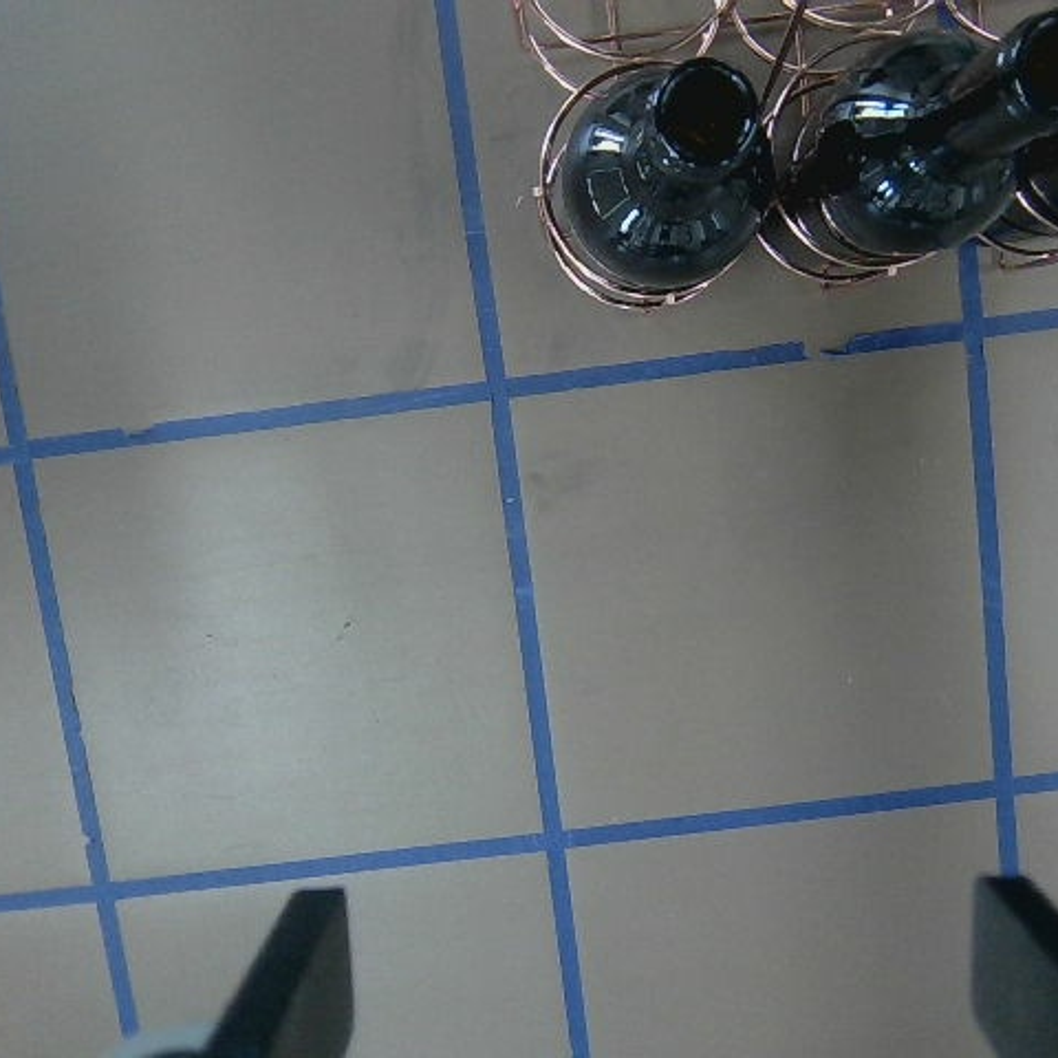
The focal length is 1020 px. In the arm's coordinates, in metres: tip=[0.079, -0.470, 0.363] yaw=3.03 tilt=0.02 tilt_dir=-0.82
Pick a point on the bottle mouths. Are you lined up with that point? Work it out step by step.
Bottle mouths: pixel (693, 100)
Going straight down, the gripper lands at: (616, 587)
Gap right in the picture ~ 0.019 m
Gap up in the picture ~ 0.169 m
Picture right, in the arm's axes = (cos(yaw), sin(yaw)) = (cos(3.03), sin(3.03)) = (-0.994, 0.111)
Picture up, in the arm's axes = (-sin(yaw), cos(yaw)) = (-0.111, -0.994)
Move = gap right * picture right + gap up * picture up = 0.019 * (-0.994, 0.111) + 0.169 * (-0.111, -0.994) = (-0.038, -0.166) m
New position = tip + move = (0.079, -0.470) + (-0.038, -0.166) = (0.041, -0.636) m
Distance to move = sqrt((-0.038)**2 + (-0.166)**2) = 0.170 m
Lined up (within 0.02 m)? 0.170 >= 0.02, so no
